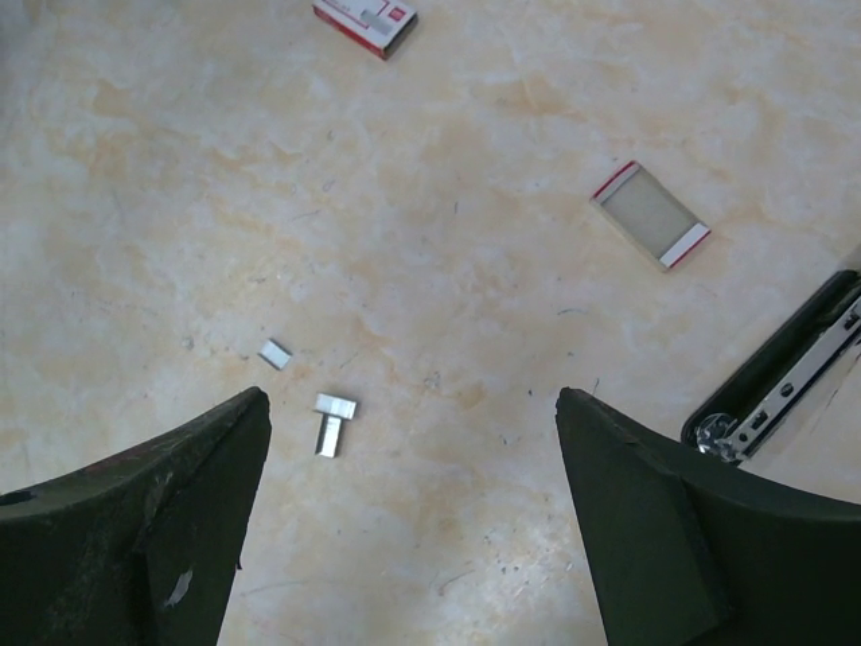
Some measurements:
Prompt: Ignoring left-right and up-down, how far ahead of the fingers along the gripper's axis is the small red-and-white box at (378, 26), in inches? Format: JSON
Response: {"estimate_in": 12.5}

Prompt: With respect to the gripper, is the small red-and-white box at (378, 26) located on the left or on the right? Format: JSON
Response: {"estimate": "left"}

